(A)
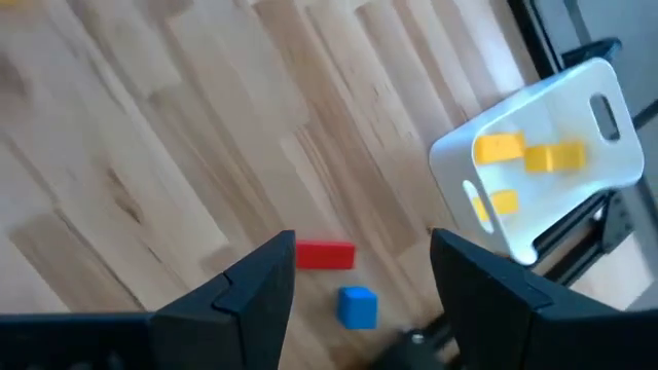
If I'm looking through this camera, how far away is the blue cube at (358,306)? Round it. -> 0.32 meters
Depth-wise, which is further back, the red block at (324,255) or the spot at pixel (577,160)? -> the spot at pixel (577,160)
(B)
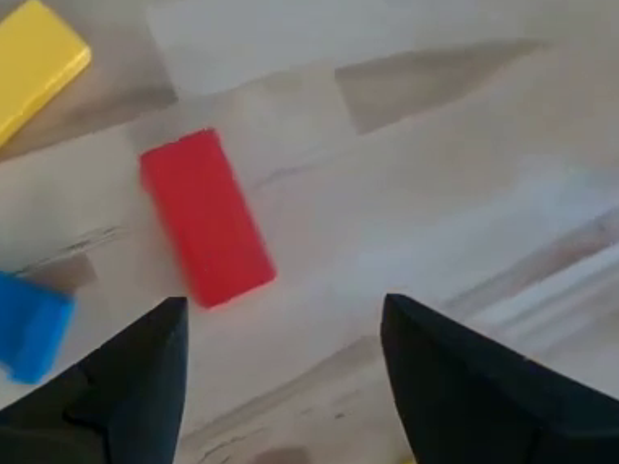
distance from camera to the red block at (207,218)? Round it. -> 0.19 meters
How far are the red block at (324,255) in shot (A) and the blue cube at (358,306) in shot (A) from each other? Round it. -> 0.06 meters
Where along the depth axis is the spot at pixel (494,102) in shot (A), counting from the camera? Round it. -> 0.40 meters
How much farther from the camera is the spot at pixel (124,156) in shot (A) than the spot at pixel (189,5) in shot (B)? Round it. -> 0.06 meters
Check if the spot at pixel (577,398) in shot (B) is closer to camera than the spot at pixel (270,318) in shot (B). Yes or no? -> yes
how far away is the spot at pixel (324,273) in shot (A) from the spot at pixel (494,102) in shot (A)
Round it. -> 0.28 meters
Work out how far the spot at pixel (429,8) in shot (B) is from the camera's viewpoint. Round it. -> 0.26 meters
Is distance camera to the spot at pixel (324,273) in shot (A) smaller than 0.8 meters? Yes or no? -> yes
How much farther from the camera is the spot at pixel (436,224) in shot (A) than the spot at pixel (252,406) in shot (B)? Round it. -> 0.16 meters
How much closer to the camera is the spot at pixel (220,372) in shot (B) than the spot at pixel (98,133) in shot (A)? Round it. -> 0.06 meters
